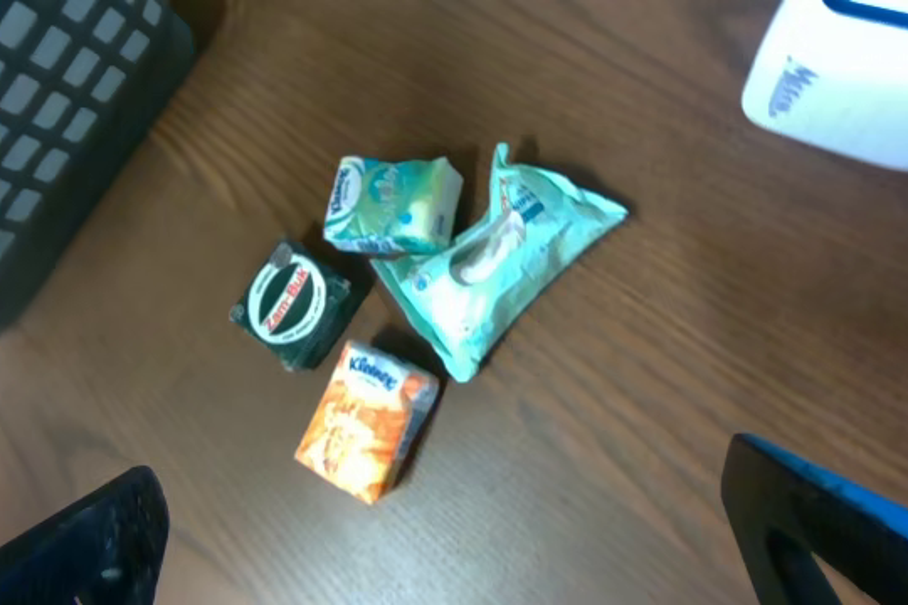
To center the gripper on the mint wipes pack near <392, 204>, go left or right?

left

Determine the left-right offset of the teal wipes pack near <463, 291> from the fingertips. Report lengths in centimetres.

right by 1.7 cm

Suppose you drive the end effector forward by 10 cm. Would you still come up short of the mint wipes pack near <392, 204>? (yes/no)

yes

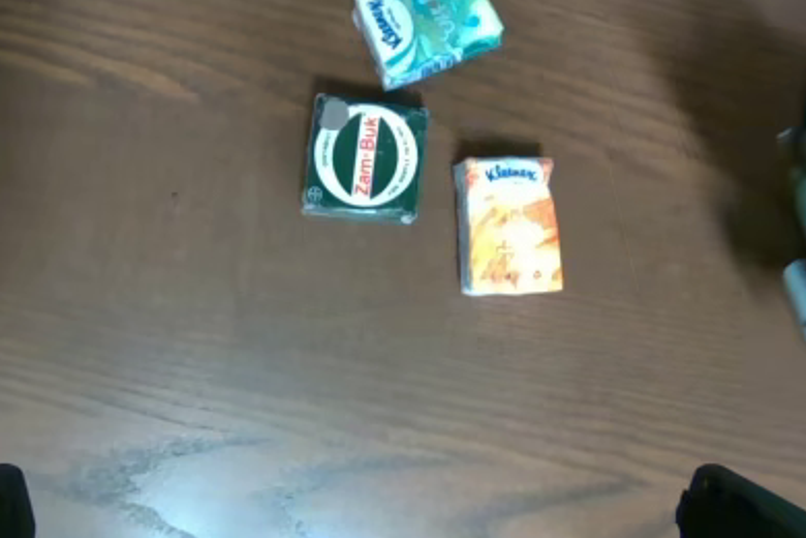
To center the gripper on the pale green wipes packet, go left or right?

right

Suppose you drive the end effector forward by 70 cm. Would you still come up short of the pale green wipes packet? (yes/no)

no

